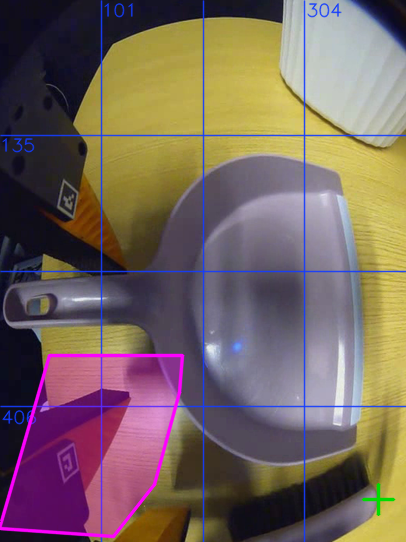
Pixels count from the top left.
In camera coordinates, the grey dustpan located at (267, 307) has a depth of fourteen centimetres.
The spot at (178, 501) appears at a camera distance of twelve centimetres.
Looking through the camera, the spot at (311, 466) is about twelve centimetres away.
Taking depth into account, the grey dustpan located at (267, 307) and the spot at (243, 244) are four centimetres apart.
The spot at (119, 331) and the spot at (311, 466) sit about nineteen centimetres from each other.
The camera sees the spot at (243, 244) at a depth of fifteen centimetres.
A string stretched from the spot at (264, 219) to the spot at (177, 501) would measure twenty-two centimetres.
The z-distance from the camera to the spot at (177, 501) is twelve centimetres.
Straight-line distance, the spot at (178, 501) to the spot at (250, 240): twenty centimetres.
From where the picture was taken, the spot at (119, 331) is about sixteen centimetres away.
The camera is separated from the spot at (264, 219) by fifteen centimetres.
